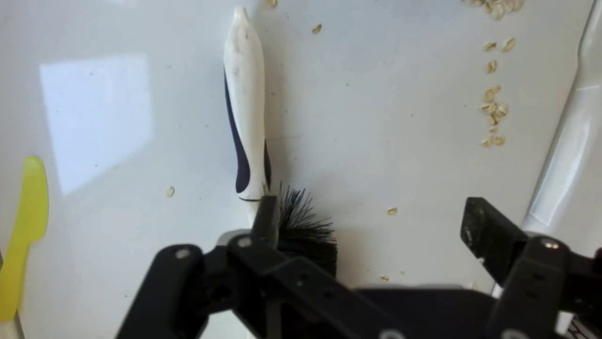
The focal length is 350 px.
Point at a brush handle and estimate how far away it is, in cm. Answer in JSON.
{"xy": [243, 54], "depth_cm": 21.9}
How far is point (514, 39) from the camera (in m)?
0.24
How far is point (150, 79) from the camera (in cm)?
24.3
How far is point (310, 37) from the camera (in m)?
0.23
